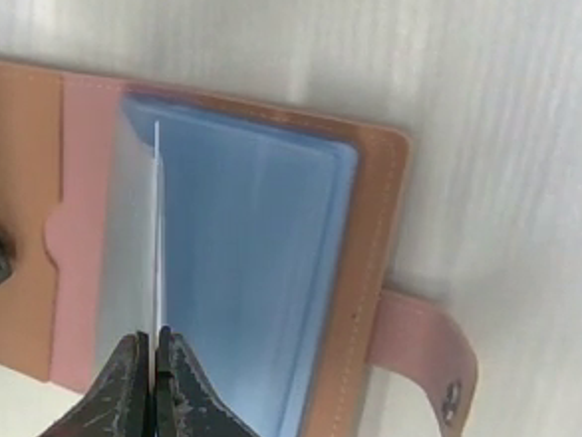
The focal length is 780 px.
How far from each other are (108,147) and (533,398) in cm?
13.4

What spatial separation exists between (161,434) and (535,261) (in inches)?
5.28

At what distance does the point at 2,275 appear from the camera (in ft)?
0.79

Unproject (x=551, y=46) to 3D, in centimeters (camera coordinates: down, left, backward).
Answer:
(-3.9, -5.9, -19.0)

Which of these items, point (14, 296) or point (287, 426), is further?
point (14, 296)

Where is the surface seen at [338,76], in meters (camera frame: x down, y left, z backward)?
(-0.036, -0.012, -0.206)

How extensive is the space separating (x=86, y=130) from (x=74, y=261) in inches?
1.71

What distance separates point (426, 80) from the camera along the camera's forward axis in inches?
7.87

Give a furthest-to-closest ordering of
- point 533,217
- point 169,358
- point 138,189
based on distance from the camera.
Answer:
point 138,189, point 533,217, point 169,358

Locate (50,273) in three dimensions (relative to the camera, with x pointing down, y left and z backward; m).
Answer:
(0.018, 0.077, -0.243)

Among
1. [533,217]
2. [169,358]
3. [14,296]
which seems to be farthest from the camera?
[14,296]

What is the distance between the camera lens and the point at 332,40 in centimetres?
20.4

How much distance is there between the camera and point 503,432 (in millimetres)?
215

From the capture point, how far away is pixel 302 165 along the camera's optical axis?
207 millimetres

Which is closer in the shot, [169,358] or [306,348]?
[169,358]

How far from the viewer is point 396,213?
0.21m

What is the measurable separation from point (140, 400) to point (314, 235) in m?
0.11

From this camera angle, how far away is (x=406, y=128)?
0.669 feet

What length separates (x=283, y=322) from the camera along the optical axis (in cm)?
21.7

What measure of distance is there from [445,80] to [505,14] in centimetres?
2.0

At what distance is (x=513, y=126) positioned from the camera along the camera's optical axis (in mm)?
197

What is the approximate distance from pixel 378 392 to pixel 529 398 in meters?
0.04

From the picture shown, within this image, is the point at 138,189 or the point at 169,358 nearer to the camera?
the point at 169,358
